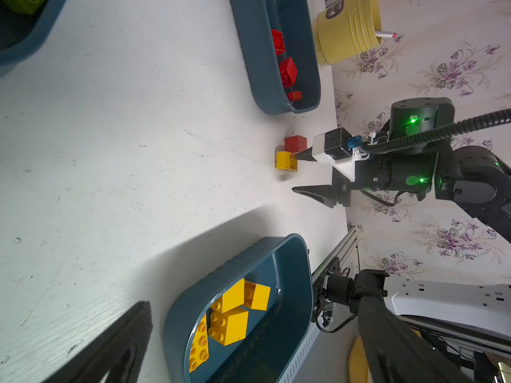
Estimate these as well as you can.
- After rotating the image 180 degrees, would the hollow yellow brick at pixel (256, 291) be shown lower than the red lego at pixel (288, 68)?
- no
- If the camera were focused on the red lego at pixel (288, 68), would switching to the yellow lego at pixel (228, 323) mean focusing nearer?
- yes
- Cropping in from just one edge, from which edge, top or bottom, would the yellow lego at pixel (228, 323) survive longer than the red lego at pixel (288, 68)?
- top
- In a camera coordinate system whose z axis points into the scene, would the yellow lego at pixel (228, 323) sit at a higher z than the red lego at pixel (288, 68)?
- no
